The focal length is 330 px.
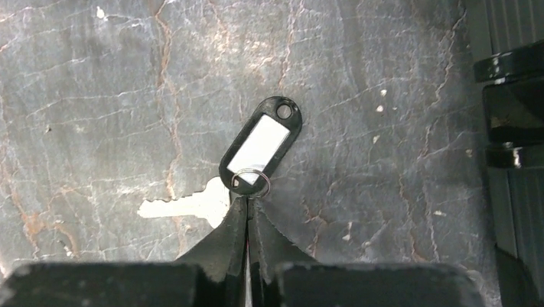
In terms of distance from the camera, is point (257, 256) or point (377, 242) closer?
point (257, 256)

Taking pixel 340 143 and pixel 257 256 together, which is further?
pixel 340 143

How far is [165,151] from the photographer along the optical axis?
15.0 centimetres

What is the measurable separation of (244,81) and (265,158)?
3.6 centimetres

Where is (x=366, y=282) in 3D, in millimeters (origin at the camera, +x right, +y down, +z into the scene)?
(9, 13, 33)

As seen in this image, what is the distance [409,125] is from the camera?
0.497ft

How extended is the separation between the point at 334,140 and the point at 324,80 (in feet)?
0.09

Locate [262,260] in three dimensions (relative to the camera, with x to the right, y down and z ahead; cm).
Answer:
(-0.2, 2.5, 7.7)

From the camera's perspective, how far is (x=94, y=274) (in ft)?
0.10

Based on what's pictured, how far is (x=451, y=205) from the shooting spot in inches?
6.10

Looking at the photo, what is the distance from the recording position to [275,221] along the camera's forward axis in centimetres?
15.4

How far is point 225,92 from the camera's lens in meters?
0.15

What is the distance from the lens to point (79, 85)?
0.15 m

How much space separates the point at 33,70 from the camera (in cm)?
14.6

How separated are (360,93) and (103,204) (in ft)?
0.43

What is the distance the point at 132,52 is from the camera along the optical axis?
146 millimetres

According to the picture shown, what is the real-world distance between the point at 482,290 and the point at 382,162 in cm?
7.8

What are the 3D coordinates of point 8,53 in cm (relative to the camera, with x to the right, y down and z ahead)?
(-12.2, -4.6, 14.5)

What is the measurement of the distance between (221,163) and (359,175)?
0.206 ft

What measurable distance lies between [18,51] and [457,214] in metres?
0.21
